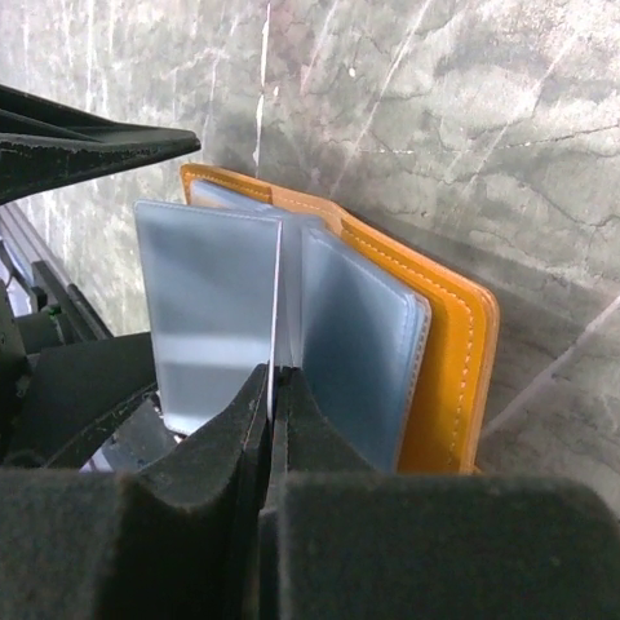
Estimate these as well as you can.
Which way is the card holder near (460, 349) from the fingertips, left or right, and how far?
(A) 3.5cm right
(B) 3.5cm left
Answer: A
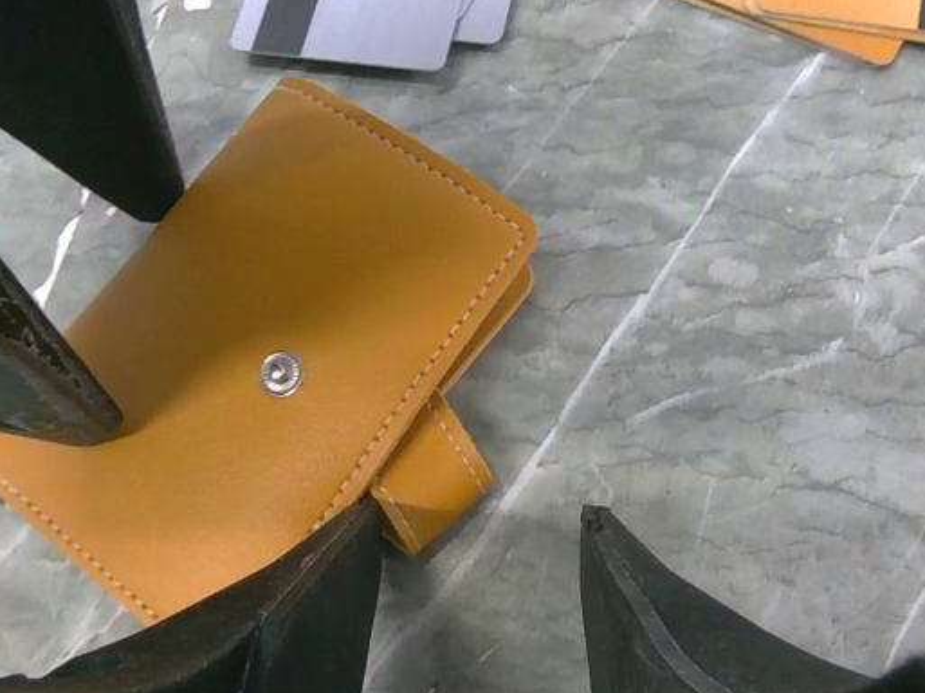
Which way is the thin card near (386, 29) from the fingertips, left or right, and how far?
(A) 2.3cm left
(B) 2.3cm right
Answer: A
